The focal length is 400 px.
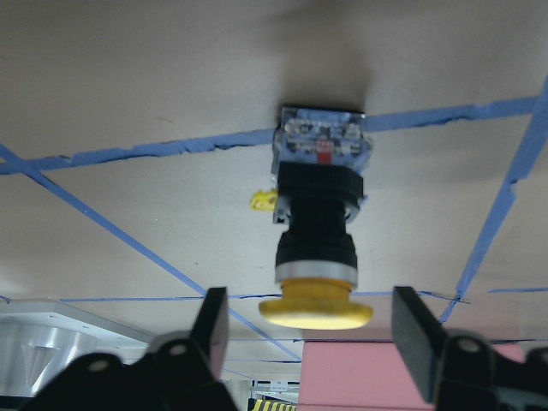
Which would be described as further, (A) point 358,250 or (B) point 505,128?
(A) point 358,250

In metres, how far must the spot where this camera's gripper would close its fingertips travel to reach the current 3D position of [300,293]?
0.030

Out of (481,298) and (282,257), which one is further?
(481,298)

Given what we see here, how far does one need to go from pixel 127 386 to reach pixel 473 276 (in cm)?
29.5

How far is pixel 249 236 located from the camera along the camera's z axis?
0.269 meters

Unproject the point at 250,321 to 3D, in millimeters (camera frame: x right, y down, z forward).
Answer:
(-38, 146, 498)

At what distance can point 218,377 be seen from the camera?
13.0 cm

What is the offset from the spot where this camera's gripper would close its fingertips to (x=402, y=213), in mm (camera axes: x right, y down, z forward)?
(59, -33, 71)

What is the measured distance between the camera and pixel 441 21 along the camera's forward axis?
120 millimetres

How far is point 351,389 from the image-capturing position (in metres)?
0.553

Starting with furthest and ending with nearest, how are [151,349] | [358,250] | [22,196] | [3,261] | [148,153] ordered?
[3,261]
[358,250]
[22,196]
[148,153]
[151,349]

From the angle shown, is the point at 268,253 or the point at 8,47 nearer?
the point at 8,47

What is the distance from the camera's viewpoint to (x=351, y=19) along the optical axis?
12.2 cm

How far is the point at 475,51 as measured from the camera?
0.129 metres

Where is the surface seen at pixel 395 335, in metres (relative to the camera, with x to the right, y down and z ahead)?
(0.045, 0.052, 0.158)

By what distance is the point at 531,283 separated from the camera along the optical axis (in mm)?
325

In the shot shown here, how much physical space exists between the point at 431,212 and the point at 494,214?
0.114ft

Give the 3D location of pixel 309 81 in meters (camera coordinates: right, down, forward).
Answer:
(0.010, -0.044, 0.145)

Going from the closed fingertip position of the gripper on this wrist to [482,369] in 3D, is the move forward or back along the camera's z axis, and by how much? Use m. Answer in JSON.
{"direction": "back", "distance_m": 0.054}

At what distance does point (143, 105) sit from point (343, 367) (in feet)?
1.683

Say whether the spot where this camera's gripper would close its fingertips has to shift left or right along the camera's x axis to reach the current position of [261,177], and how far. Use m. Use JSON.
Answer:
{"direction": "left", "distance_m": 0.021}

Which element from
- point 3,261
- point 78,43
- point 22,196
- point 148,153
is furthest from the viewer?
point 3,261

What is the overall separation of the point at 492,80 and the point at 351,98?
49 mm

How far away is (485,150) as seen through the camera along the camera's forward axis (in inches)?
6.86

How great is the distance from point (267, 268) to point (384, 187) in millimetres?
147

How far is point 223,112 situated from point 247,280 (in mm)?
218

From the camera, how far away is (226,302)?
150 millimetres
